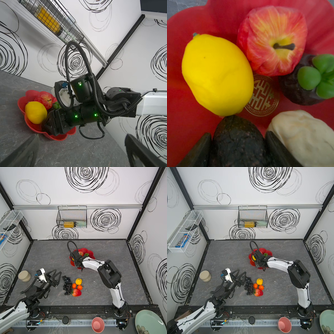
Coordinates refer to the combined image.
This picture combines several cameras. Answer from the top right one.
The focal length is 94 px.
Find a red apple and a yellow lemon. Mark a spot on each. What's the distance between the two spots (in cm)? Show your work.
Red apple: pixel (272, 42), depth ≈ 7.9 cm
Yellow lemon: pixel (217, 75), depth ≈ 8.1 cm
Gap across the image ≈ 5.4 cm
Depth gap = 8.1 - 7.9 = 0.2 cm
Distance = sqrt(gap across the image^2 + depth gap^2) = sqrt(5.4^2 + 0.2^2) = 5.4 cm
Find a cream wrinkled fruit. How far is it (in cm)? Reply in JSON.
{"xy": [309, 137], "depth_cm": 8.2}
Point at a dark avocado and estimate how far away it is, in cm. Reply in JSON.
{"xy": [237, 139], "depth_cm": 7.2}
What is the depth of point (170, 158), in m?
0.084
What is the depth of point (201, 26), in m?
0.105
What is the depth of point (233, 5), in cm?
10.9
